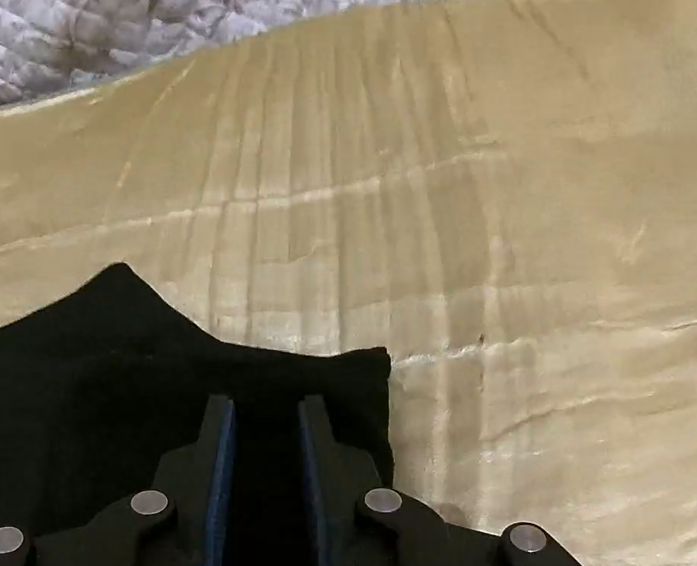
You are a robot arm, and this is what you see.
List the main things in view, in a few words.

Black cloth, shiny gold fabric, quilted fabric, gripper jaws

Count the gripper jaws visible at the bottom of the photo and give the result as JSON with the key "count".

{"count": 2}

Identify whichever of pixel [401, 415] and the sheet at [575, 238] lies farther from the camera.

The sheet at [575, 238].

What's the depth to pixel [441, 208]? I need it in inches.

Around 6.7 inches.

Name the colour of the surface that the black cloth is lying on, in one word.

Gold

